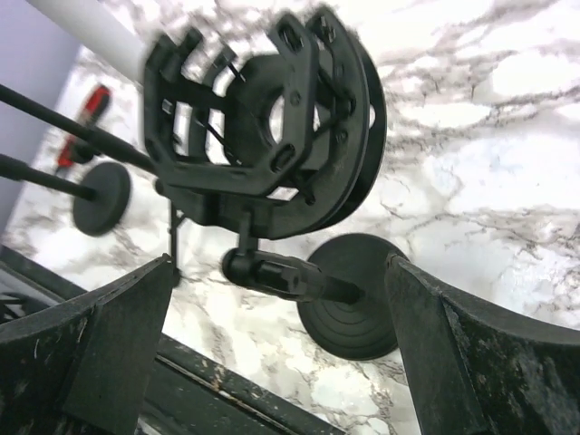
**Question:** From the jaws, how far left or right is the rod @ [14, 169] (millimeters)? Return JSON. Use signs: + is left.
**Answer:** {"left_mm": 308}

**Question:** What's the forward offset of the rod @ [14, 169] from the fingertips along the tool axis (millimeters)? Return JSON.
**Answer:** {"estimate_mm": 222}

